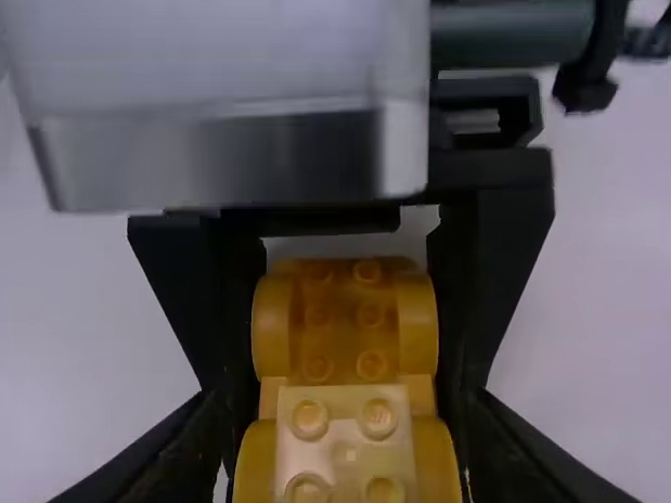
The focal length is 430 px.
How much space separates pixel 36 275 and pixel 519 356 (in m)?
0.197

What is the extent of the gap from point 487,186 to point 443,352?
0.154 ft

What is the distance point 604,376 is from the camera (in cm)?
13.9

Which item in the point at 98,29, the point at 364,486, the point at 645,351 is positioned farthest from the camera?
the point at 645,351

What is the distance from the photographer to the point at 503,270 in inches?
3.67

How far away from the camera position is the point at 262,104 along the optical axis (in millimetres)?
40

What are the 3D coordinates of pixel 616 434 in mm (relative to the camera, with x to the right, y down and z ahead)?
(87, 57, 129)

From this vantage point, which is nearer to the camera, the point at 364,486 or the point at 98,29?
the point at 98,29

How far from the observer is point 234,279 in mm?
108

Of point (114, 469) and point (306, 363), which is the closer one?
point (114, 469)

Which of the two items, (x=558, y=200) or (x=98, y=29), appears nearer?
(x=98, y=29)

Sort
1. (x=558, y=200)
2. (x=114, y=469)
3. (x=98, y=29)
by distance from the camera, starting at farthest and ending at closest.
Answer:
(x=558, y=200)
(x=114, y=469)
(x=98, y=29)

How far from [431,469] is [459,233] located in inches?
2.11

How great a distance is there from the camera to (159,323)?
0.164m

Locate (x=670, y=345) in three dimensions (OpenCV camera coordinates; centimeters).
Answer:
(11.5, 3.2, 14.3)

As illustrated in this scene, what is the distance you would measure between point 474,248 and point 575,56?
50 mm

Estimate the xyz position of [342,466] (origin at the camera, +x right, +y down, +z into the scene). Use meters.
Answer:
(0.001, 0.046, 0.090)

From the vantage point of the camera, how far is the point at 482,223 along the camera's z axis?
90mm

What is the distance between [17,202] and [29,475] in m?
0.132

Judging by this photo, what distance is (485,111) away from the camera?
0.104 metres

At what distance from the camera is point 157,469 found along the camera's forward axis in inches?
2.55

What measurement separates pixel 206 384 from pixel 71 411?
76 millimetres

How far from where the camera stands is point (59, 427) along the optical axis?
146 millimetres
